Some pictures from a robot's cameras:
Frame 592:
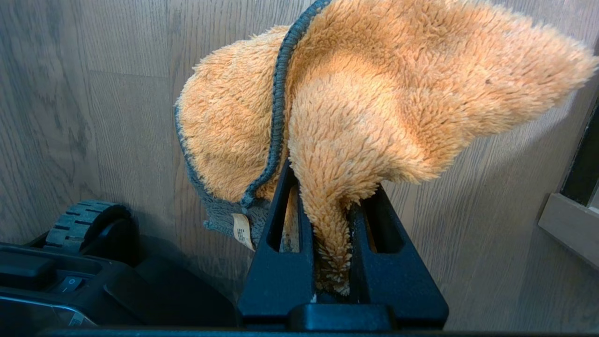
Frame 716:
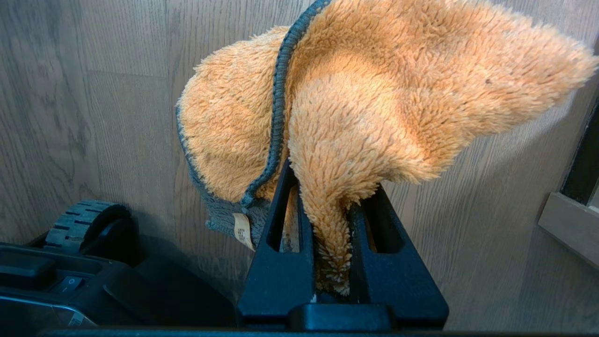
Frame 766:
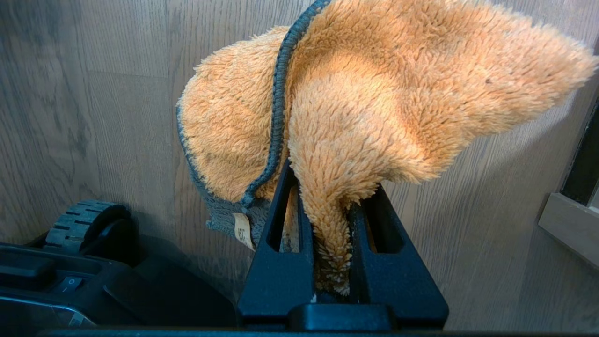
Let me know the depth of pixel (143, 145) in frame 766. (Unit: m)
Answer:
0.482 metres, roughly.
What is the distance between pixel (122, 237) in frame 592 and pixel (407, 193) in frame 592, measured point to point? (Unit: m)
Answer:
About 0.460 metres, straight-line.
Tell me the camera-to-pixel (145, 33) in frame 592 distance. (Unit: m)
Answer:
Pixel (145, 33) in frame 592 sits about 0.431 metres away.
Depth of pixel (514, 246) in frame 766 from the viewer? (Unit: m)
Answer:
I'd estimate 0.498 metres.
